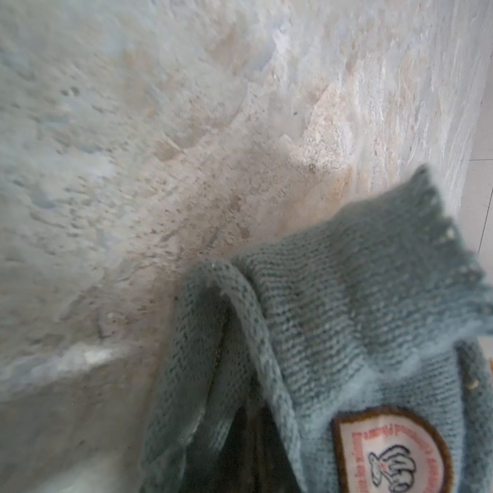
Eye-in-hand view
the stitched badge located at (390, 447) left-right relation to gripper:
Right.
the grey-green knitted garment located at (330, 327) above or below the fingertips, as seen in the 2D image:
Above.
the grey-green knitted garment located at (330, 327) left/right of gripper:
Right.
